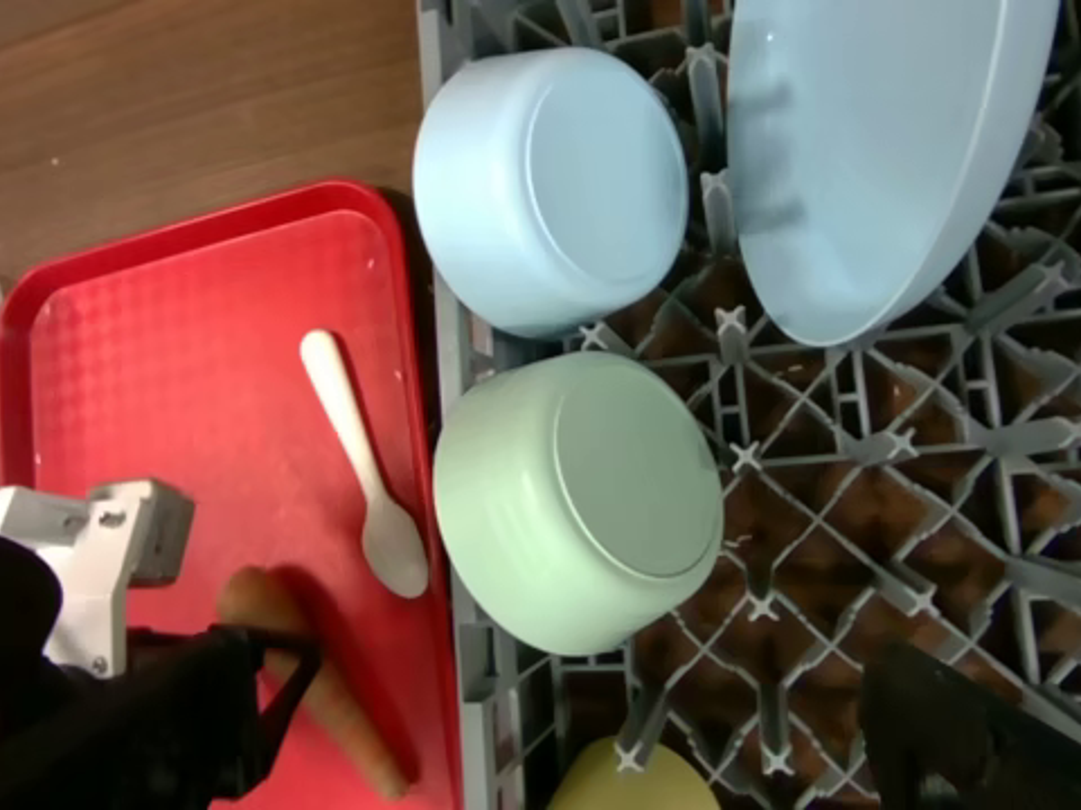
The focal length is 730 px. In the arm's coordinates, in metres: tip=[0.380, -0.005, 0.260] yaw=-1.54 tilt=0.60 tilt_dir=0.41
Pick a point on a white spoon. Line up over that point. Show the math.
White spoon: at (397, 559)
Spot straight below the gripper: (665, 559)
Gap right in the picture ≈ -0.149 m
Gap up in the picture ≈ -0.012 m
Picture right, in the arm's axes = (cos(yaw), sin(yaw)) = (cos(-1.54), sin(-1.54)) = (0.031, -1.000)
Picture up, in the arm's axes = (-sin(yaw), cos(yaw)) = (1.000, 0.031)
Move = gap right · picture right + gap up · picture up = -0.149 · (0.031, -1.000) + (-0.012) · (1.000, 0.031) = (-0.017, 0.149) m
New position = tip + move = (0.380, -0.005) + (-0.017, 0.149) = (0.363, 0.144) m
Distance to move = √((-0.017)² + 0.149²) = 0.150 m
Lined up to begin with (within 0.02 m)? 0.150 ≥ 0.02, so no
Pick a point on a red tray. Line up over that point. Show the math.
Red tray: at (152, 381)
Spot straight below the gripper: (665, 559)
Gap right in the picture ≈ -0.323 m
Gap up in the picture ≈ 0.089 m
Picture right, in the arm's axes = (cos(yaw), sin(yaw)) = (cos(-1.54), sin(-1.54)) = (0.031, -1.000)
Picture up, in the arm's axes = (-sin(yaw), cos(yaw)) = (1.000, 0.031)
Move = gap right · picture right + gap up · picture up = -0.323 · (0.031, -1.000) + 0.089 · (1.000, 0.031) = (0.079, 0.326) m
New position = tip + move = (0.380, -0.005) + (0.079, 0.326) = (0.459, 0.321) m
Distance to move = √(0.079² + 0.326²) = 0.335 m
Lined up to begin with (within 0.02 m)? 0.335 ≥ 0.02, so no
